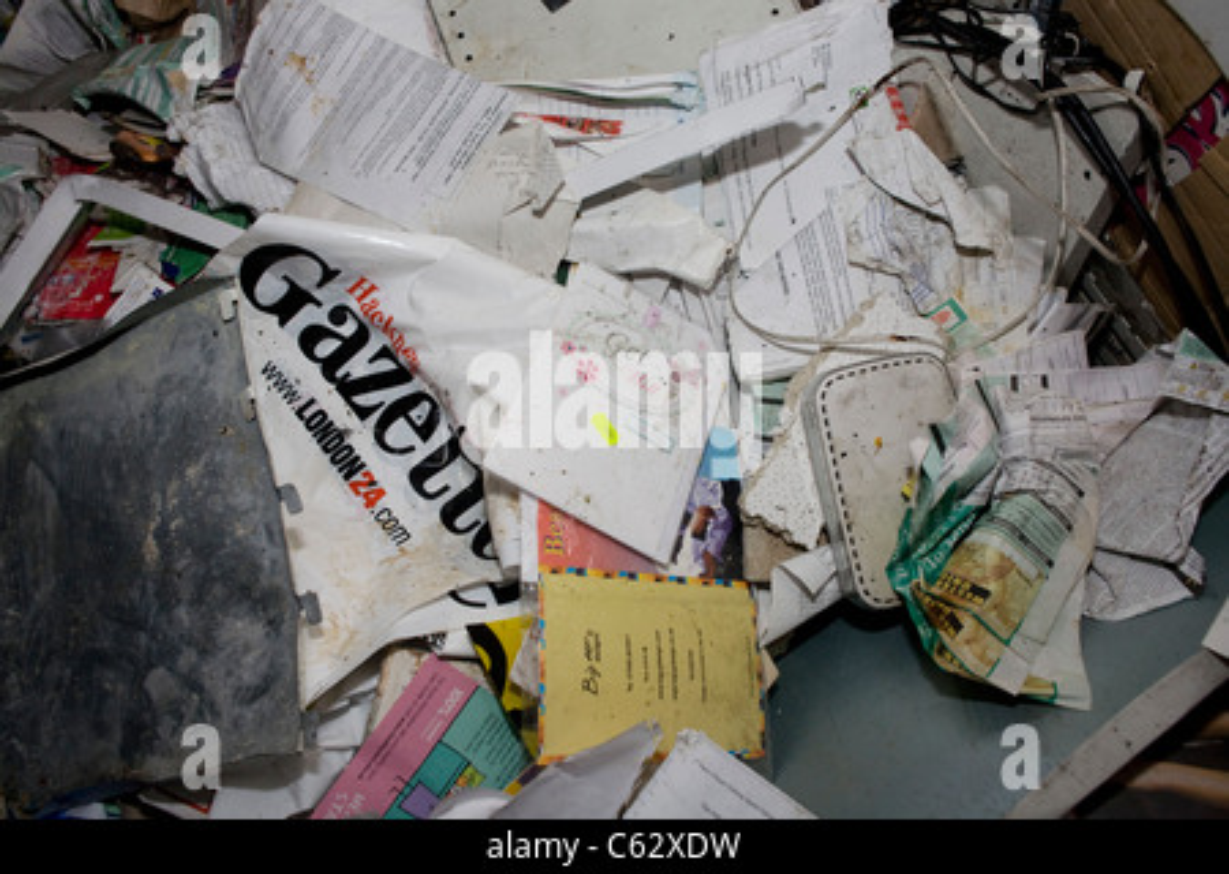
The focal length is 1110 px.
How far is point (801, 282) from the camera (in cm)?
98.3
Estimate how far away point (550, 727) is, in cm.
79.7
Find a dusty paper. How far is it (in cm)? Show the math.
Position in the image: (1003, 544)
Opposite edges: (1003, 689), (1006, 383)
Size in the image = √((1006 - 1003)² + (689 - 383)²) = 306 px
True size ≈ 22.0 cm
Depth = focal length · true size / size in the image = 1110 · 22.0 / 306 = 79.8 cm
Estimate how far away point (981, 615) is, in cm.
77.8
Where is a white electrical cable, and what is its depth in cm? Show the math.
Position in the image: (1003, 162)
Opposite edges: (730, 304), (1156, 118)
Size in the image = √((1156 - 730)² + (304 - 118)²) = 465 px
True size ≈ 40.1 cm
Depth = focal length · true size / size in the image = 1110 · 40.1 / 465 = 95.7 cm
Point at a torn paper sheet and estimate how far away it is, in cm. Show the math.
Position in the image: (610, 413)
Opposite edges: (610, 274), (610, 536)
Size in the image = 536 - 274 = 262 px
True size ≈ 21.4 cm
Depth = focal length · true size / size in the image = 1110 · 21.4 / 262 = 90.7 cm
